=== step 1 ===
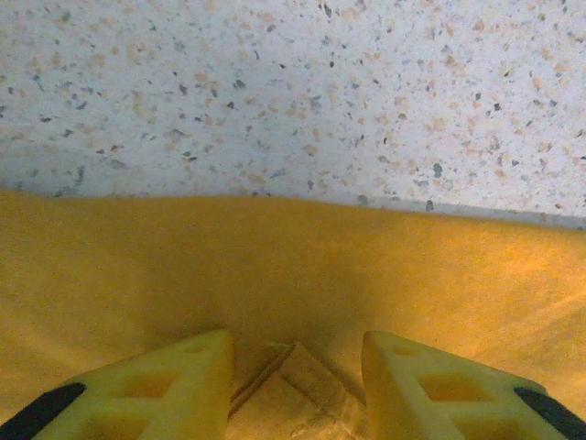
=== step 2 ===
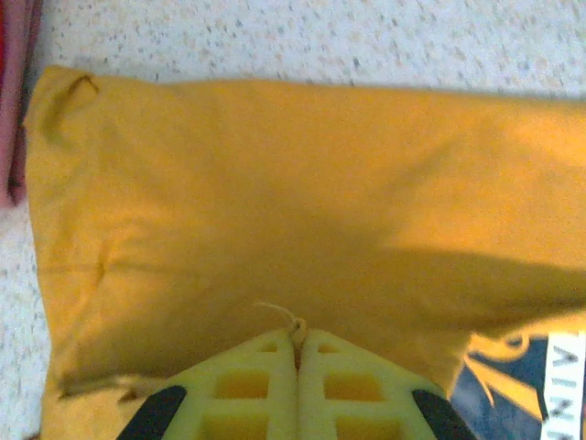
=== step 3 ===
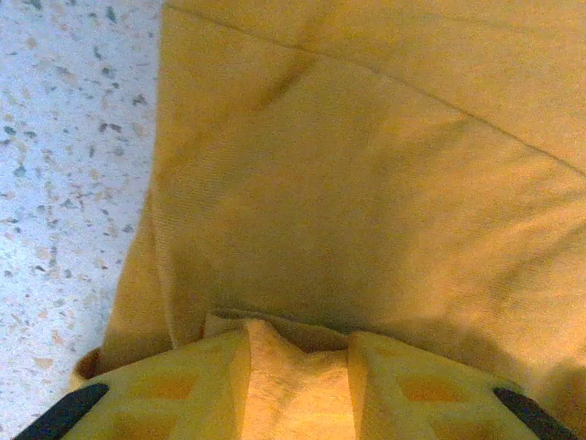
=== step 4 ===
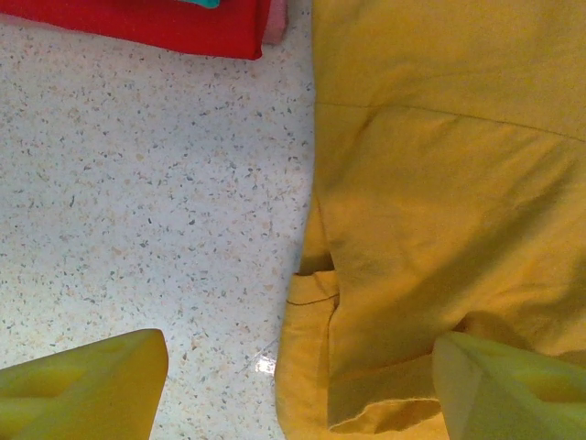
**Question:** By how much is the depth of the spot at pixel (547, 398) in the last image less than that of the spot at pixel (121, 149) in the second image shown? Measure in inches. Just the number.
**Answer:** 4.0

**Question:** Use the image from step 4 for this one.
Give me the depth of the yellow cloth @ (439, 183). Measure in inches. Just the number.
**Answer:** 6.9

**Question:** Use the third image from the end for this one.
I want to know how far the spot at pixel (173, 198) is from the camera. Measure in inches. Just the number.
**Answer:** 7.2

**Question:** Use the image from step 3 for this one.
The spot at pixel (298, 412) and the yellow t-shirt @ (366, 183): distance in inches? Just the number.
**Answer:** 2.6

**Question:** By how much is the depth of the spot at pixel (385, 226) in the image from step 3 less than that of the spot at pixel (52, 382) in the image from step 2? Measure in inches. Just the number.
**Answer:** 3.5

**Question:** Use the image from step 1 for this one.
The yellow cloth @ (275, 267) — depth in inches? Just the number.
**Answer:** 4.0

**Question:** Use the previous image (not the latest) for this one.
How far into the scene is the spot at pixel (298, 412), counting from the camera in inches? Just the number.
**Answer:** 3.9

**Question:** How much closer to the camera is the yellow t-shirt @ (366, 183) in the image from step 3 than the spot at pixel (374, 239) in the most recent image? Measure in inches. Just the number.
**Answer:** 3.6

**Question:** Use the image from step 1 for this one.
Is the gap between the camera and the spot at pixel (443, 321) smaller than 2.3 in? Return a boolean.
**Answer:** False

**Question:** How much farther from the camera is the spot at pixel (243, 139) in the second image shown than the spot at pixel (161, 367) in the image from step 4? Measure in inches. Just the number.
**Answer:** 3.8

